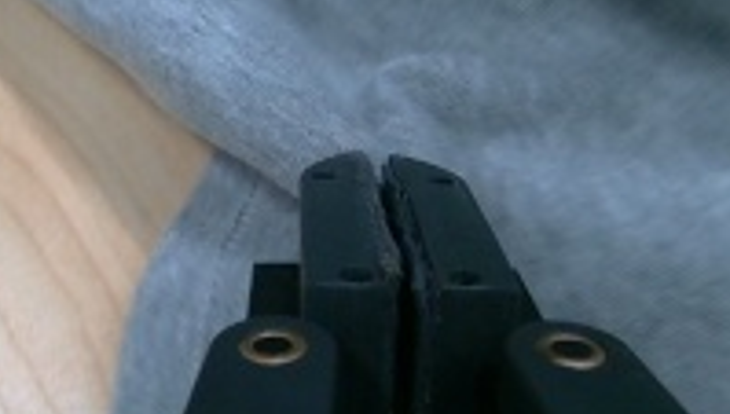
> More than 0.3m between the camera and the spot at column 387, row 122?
nope
